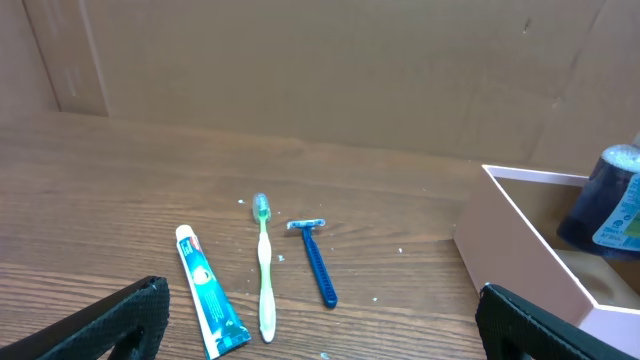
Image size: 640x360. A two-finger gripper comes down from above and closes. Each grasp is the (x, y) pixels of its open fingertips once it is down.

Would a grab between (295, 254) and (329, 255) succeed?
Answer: Yes

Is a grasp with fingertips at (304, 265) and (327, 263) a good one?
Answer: Yes

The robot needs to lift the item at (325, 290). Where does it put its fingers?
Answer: [[299, 264], [332, 263]]

